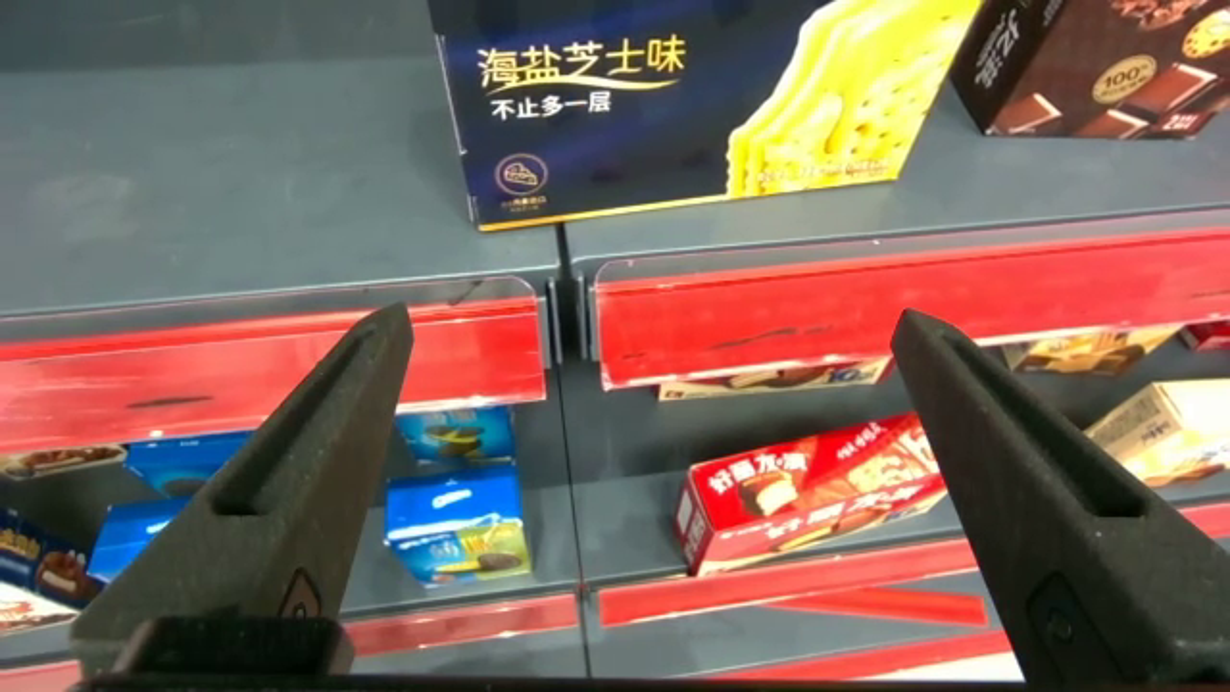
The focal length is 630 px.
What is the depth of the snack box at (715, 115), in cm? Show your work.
Real span ≈ 16.2 cm
Edges: (454, 115), (925, 115)
Apparent span = 925 - 454 = 471 px
Depth = focal length * real span / apparent span = 630 * 16.2 / 471 = 21.7 cm
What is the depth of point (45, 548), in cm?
46.6
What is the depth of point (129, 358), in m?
0.207
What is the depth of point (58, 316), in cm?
20.6
